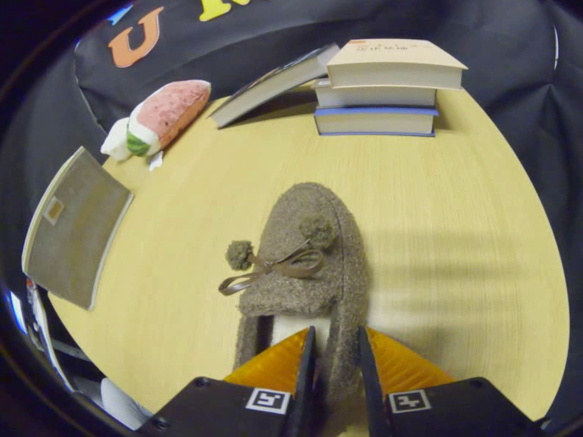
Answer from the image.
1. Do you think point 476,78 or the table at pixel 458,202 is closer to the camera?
the table at pixel 458,202
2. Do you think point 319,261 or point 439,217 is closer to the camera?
point 319,261
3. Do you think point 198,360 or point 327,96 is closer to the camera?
point 198,360
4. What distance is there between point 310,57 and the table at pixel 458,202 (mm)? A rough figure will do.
304 mm
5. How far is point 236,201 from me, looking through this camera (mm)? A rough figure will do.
288 mm
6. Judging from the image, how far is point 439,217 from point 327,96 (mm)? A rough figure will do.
234 mm
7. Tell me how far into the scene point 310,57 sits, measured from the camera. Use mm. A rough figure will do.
269 mm
